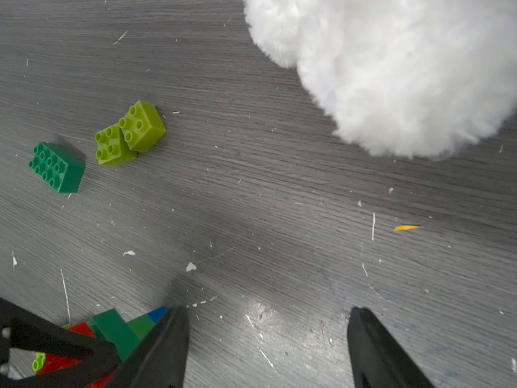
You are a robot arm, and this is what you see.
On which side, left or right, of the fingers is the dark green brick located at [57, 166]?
Left
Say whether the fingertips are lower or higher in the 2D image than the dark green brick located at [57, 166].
Lower
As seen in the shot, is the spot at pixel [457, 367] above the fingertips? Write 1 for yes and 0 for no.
0
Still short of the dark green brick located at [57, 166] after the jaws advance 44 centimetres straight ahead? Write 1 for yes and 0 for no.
0
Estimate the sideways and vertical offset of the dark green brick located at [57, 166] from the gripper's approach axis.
23.6 centimetres to the left, 6.3 centimetres down
